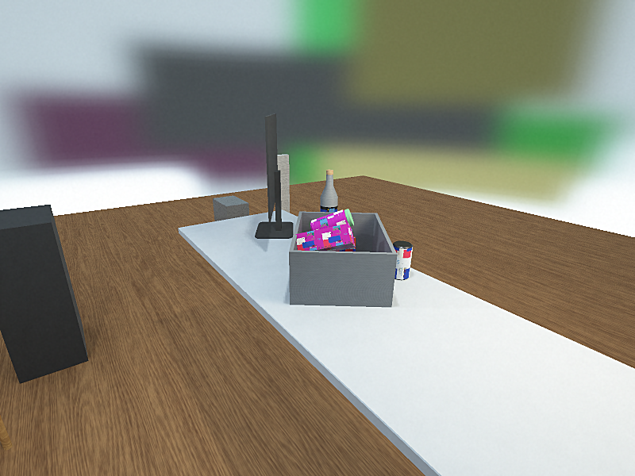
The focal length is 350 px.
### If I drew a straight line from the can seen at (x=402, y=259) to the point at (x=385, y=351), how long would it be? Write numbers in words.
Thirty-nine centimetres.

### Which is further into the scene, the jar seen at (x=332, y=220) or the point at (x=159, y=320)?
The point at (x=159, y=320).

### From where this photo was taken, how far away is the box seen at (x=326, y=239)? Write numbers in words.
One hundred seven centimetres.

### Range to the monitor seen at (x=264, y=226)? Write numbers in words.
One hundred sixty-six centimetres.

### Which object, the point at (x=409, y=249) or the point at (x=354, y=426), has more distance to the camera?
The point at (x=354, y=426).

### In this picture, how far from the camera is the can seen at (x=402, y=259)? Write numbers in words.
One hundred fifteen centimetres.

